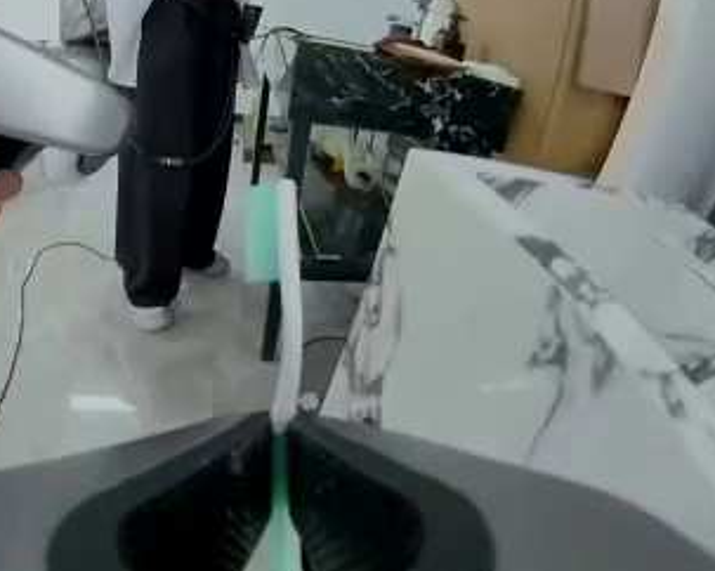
Tell which is farther away: the counter at 591,331 or the person at 185,1.
Answer:
the person
How far from the camera would you say the surface at 128,340 is, in cm?
Answer:
96.1 cm
Could you estimate how far the surface at 409,307 is from the camera, in cm?
Answer:
25.6 cm
how far away is the surface at 440,46 from the camera in this shot
In cm, please.
Answer:
82.5 cm
